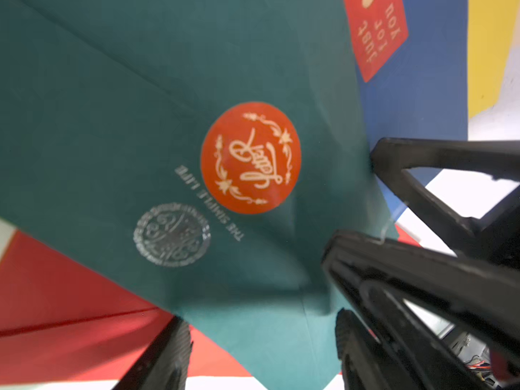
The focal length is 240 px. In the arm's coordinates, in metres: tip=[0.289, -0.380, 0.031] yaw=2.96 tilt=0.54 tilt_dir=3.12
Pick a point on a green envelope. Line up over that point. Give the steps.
Green envelope: pixel (116, 104)
Going straight down, the gripper lands at: (258, 303)
Offset right in the image: about -0.036 m
Offset up in the image: about 0.078 m
Image right, in the arm's axes = (cos(yaw), sin(yaw)) = (cos(2.96), sin(2.96)) = (-0.984, 0.181)
Image up, in the arm's axes = (-sin(yaw), cos(yaw)) = (-0.181, -0.984)
Move = offset right * image right + offset up * image up = -0.036 * (-0.984, 0.181) + 0.078 * (-0.181, -0.984) = (0.021, -0.083) m
Target = tip + move = (0.289, -0.380) + (0.021, -0.083) = (0.310, -0.463) m
Length of the move = sqrt(0.021^2 + (-0.083)^2) = 0.086 m
Lined up to begin with (within 0.02 m)? 0.086 >= 0.02, so no
